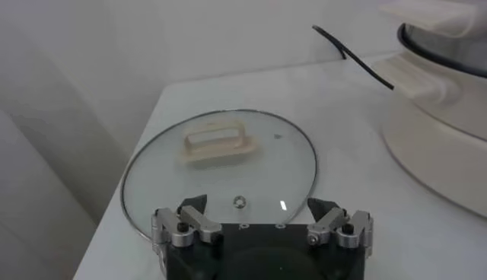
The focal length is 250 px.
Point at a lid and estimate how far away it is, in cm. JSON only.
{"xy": [236, 156], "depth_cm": 37.6}
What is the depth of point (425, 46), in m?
0.255
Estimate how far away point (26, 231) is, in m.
0.514
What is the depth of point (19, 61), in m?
0.564
